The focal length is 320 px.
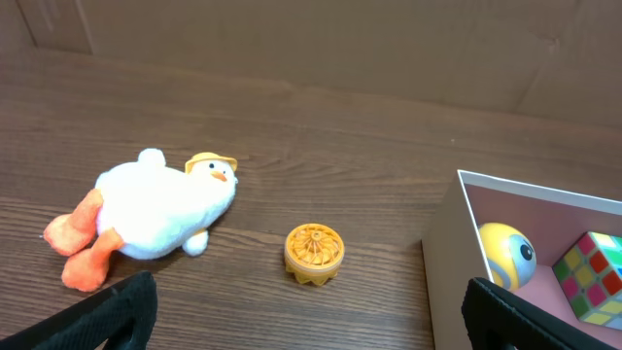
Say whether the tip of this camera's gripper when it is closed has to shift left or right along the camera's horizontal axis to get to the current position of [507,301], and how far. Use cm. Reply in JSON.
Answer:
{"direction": "right", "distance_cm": 4.8}

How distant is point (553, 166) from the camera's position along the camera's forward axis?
1.553 ft

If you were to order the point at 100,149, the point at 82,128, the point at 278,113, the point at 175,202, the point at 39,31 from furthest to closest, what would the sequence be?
the point at 39,31
the point at 278,113
the point at 82,128
the point at 100,149
the point at 175,202

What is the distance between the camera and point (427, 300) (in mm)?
271

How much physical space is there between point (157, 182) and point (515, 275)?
294 mm

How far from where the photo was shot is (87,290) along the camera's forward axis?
236 millimetres

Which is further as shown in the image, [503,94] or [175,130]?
[503,94]

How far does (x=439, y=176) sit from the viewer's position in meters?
0.417

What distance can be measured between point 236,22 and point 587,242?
553mm

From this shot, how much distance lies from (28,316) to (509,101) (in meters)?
0.725

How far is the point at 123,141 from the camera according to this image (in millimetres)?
395

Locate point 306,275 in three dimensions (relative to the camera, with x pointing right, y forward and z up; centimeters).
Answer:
(-0.5, 25.8, -8.1)

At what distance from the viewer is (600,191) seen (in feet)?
1.434

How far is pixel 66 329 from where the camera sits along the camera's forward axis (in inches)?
2.46

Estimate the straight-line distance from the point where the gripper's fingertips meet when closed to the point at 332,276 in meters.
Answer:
0.191

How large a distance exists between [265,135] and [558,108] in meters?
0.559

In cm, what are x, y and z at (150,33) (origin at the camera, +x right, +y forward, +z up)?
(-28.6, 55.2, 25.2)

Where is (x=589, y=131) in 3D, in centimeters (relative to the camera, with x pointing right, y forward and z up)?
(52.4, 59.0, 8.4)

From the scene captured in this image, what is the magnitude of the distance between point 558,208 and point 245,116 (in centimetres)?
39.6

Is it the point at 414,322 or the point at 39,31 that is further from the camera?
the point at 39,31

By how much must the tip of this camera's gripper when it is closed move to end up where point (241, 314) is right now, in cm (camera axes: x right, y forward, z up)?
(-5.3, 14.7, -7.3)

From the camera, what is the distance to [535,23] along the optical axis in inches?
19.98

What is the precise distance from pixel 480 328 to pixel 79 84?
0.613 m

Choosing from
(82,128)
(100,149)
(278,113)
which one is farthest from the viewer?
(278,113)

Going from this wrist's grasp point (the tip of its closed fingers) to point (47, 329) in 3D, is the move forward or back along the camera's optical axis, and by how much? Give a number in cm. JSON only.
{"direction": "back", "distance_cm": 3.4}

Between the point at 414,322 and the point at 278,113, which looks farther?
the point at 278,113

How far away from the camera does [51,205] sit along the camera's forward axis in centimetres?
30.2
